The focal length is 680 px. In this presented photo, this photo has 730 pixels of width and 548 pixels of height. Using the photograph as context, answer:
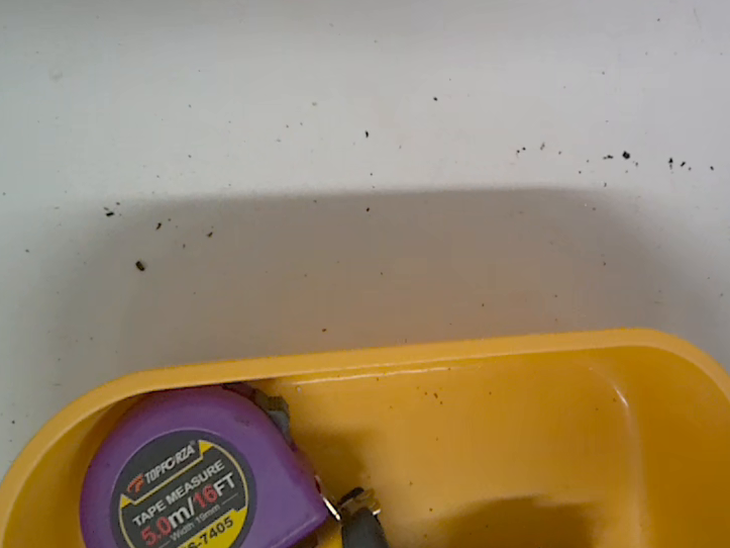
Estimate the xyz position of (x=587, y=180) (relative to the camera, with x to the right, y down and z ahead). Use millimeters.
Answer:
(97, -39, 286)

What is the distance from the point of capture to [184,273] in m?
0.27

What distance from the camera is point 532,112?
282mm

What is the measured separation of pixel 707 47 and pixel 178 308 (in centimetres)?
25.3

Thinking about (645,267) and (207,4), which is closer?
(207,4)

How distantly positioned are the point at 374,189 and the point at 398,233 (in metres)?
0.02

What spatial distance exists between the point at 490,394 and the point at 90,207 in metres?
0.17

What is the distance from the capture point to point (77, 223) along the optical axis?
26.4cm

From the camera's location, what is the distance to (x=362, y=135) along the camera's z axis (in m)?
0.28

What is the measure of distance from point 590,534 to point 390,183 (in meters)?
0.16

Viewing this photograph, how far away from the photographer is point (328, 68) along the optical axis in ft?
0.89

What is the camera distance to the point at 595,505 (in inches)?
11.34

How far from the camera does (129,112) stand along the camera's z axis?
0.868ft

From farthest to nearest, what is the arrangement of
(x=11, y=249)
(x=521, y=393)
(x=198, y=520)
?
1. (x=521, y=393)
2. (x=11, y=249)
3. (x=198, y=520)

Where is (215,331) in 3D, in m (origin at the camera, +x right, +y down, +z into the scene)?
(-0.056, 0.019, 0.270)

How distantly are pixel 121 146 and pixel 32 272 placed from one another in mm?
53

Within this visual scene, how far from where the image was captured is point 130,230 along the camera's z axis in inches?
10.48

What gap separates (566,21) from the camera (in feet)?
0.93

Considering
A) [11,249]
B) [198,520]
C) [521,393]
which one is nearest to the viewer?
[198,520]

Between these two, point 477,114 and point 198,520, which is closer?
point 198,520

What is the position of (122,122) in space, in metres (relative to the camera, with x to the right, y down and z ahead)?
(-0.091, -0.055, 0.264)

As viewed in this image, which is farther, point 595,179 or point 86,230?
point 595,179

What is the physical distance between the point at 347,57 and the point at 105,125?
96mm
